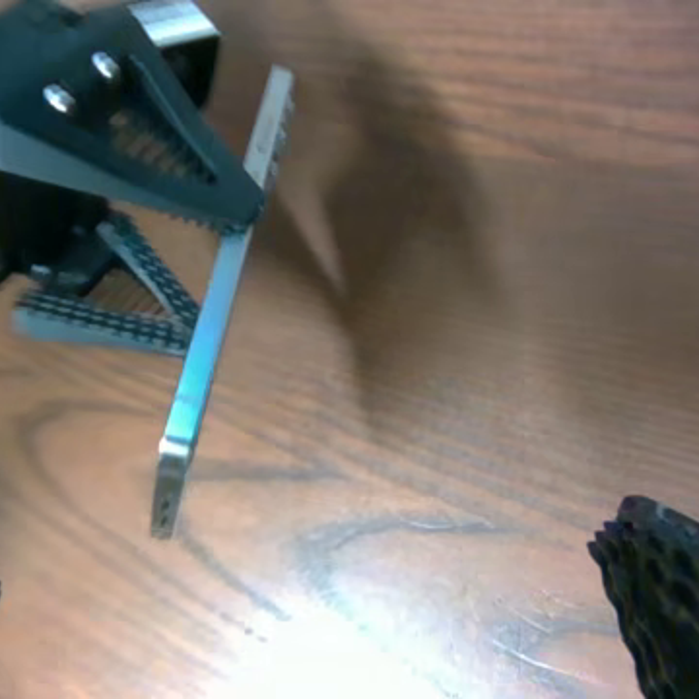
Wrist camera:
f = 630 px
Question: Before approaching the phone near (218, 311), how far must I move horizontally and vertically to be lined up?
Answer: Needs 1.4 cm left and 0.8 cm up to point at the phone near (218, 311).

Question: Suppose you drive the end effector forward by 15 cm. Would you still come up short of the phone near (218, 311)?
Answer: no

